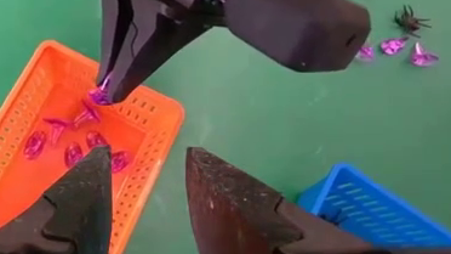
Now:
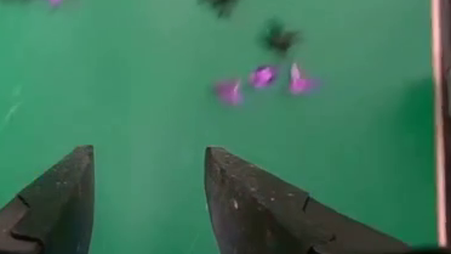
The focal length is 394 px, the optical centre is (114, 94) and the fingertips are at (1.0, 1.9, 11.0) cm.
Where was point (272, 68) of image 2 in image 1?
[399, 42]
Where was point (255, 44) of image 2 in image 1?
[387, 22]
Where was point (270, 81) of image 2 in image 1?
[396, 51]
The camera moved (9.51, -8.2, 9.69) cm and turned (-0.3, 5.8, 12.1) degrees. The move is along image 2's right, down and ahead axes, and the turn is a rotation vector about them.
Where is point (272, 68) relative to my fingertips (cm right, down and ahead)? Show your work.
In image 1: (399, 42)
Lens distortion: small
Without the rotation = (399, 42) rotated by (0.3, -5.8, -12.1) degrees = (327, -8)
Disparity in y = -8 - 68 = -76 px
Pixels from centre = -8 - 94 = -102 px
Depth = (focal length * move down - pixels from centre * move ahead) / disparity = (394 * (-8.2) - (-102) * 9.69) / (-76) = (-3230.8 - (-988.38)) / (-76) = -2242.42 / (-76) = 29.5 cm
Right of the camera = (x - centre x) * depth / focal length = (272 - 114) * 29.5 / 394 = 11.8 cm
Down from the camera = (y - centre y) * depth / focal length = (68 - 94) * 29.5 / 394 = -1.9 cm
Offset = (right, down, depth) - fingertips = (11.8, -1.9, 29.5) - (1.0, 1.9, 11.0) = (10.8, -3.8, 18.5) cm
Would the fingertips close on that exact spot? no
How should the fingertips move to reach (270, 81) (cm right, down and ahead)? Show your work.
In image 1: (396, 51)
Lens distortion: small
Without the rotation = (396, 51) rotated by (0.3, -5.8, -12.1) degrees = (326, 1)
Disparity in y = 1 - 81 = -80 px
Pixels from centre = 1 - 94 = -93 px
Depth = (focal length * move down - pixels from centre * move ahead) / disparity = (394 * (-8.2) - (-93) * 9.69) / (-80) = (-3230.8 - (-901.17)) / (-80) = -2329.63 / (-80) = 29.1 cm
Right of the camera = (x - centre x) * depth / focal length = (270 - 114) * 29.1 / 394 = 11.5 cm
Down from the camera = (y - centre y) * depth / focal length = (81 - 94) * 29.1 / 394 = -1.0 cm
Offset = (right, down, depth) - fingertips = (11.5, -1.0, 29.1) - (1.0, 1.9, 11.0) = (10.5, -2.9, 18.1) cm
Would the fingertips close on that exact spot? no
